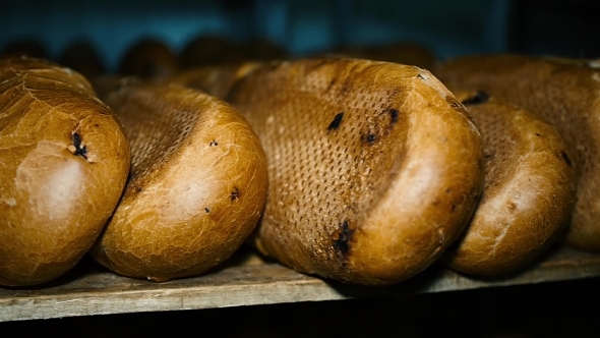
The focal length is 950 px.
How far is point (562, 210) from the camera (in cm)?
57.2
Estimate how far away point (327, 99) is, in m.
0.584
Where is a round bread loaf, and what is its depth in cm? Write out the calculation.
Location: (360, 167)
Edge pixels: (248, 73), (450, 242)
Apparent size = sqrt((450 - 248)**2 + (242 - 73)**2) = 263 px
Real size ~ 15.0 cm
Depth = focal length * real size / apparent size = 950 * 15.0 / 263 = 54.2 cm
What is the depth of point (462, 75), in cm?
71.0
